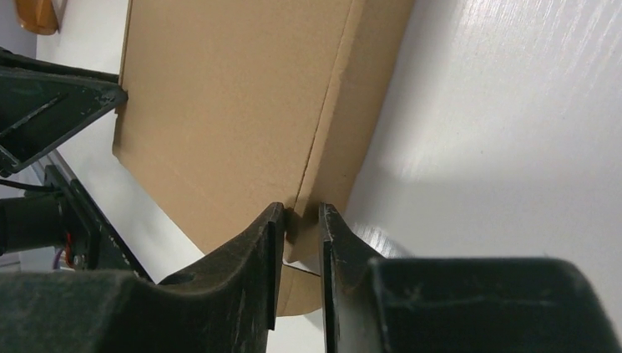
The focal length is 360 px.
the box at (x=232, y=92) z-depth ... 0.170 meters
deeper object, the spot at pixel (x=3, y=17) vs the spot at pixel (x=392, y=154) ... The spot at pixel (x=3, y=17)
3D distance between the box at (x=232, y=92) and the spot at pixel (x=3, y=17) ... 0.626 meters
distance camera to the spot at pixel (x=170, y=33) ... 0.207 meters
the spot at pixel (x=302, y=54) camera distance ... 0.139 meters
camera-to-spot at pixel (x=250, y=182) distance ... 0.164 meters
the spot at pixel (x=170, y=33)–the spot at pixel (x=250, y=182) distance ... 0.110 meters
